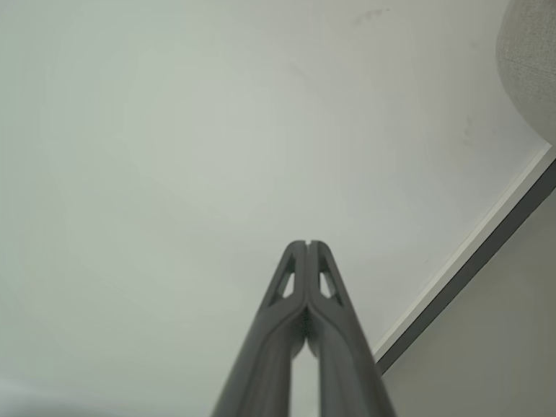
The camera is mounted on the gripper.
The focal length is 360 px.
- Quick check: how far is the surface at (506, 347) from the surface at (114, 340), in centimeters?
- It comes to 76.2 centimeters.
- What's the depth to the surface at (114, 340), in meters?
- I'd say 0.764 meters.
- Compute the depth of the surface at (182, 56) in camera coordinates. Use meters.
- Around 0.502 meters.
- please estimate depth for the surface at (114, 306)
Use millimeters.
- It's 719 millimeters away.
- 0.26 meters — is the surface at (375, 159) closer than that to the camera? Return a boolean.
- false
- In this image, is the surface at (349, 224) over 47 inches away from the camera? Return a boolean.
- false
